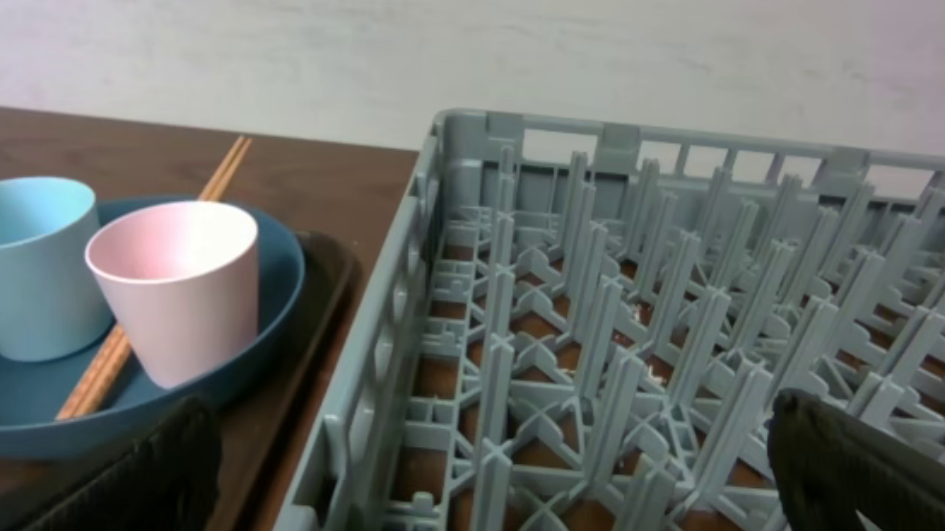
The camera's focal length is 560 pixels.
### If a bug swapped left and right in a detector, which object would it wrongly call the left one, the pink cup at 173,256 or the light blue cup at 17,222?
the pink cup

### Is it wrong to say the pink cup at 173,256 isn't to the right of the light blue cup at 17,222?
yes

